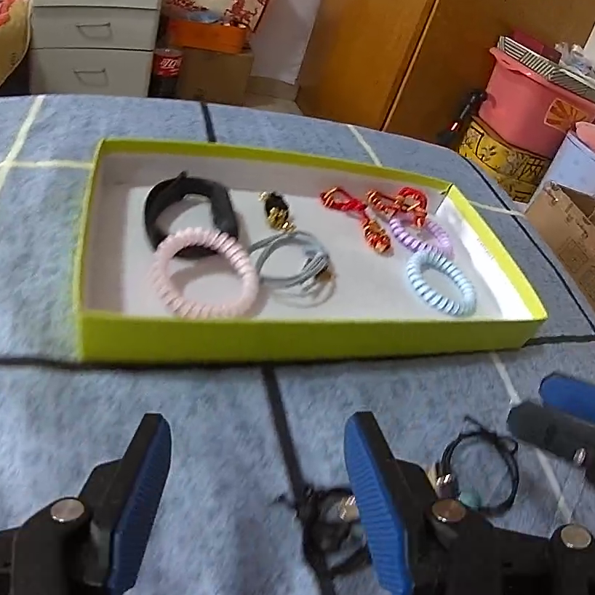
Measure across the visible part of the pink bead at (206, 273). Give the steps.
Actual size ≈ 5.5 cm
Edge pixels: (150, 273), (257, 273)
Size in the image = 257 - 150 = 107 px
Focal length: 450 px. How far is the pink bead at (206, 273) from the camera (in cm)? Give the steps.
Depth = focal length × actual size / size in the image = 450 × 5.5 / 107 = 23.1 cm
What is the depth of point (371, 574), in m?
0.154
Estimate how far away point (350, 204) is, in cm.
31.3
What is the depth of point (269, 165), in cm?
30.0
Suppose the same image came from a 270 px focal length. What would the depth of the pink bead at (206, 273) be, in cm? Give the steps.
Depth = focal length × actual size / size in the image = 270 × 5.5 / 107 = 13.9 cm
